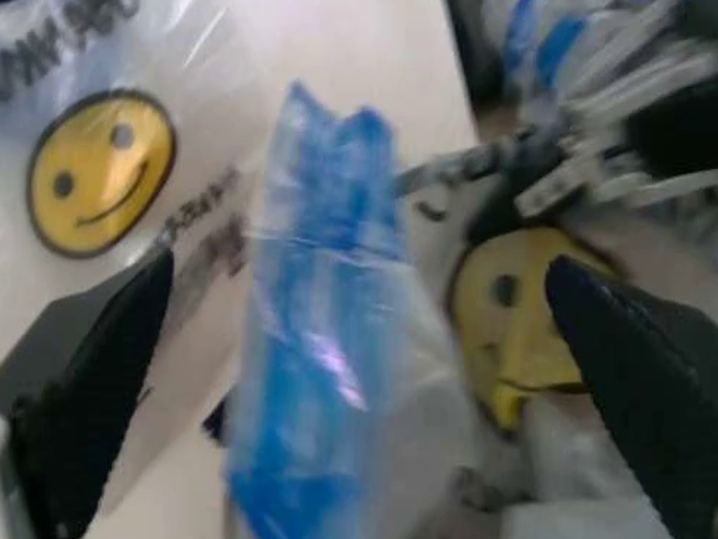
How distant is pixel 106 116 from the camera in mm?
364

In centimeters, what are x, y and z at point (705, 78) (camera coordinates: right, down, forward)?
(11.4, -4.7, 16.5)

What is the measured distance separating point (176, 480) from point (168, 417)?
0.054m

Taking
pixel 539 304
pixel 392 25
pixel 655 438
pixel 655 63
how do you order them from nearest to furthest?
pixel 655 438
pixel 655 63
pixel 539 304
pixel 392 25

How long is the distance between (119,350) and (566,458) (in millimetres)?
176

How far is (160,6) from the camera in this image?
36.9 cm

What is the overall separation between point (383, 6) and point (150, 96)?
332 mm

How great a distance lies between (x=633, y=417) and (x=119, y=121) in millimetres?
384

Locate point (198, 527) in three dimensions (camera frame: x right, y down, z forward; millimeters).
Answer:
(-163, 198, 474)

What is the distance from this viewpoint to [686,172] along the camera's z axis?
0.182 meters

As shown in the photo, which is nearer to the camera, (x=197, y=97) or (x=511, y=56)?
(x=197, y=97)

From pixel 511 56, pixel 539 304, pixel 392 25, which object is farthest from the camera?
pixel 511 56

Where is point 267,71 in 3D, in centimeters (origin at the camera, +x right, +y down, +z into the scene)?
(-9.3, -15.2, 48.2)

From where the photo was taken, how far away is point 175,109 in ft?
1.276

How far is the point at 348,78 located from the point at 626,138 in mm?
417

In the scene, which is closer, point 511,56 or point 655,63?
point 655,63

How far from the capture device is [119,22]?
35.1 centimetres

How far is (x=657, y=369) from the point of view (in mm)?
90

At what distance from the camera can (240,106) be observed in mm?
430

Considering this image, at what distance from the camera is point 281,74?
0.495 m

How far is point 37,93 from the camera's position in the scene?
337 millimetres

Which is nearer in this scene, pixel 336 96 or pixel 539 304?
pixel 539 304

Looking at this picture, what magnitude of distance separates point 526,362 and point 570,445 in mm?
32
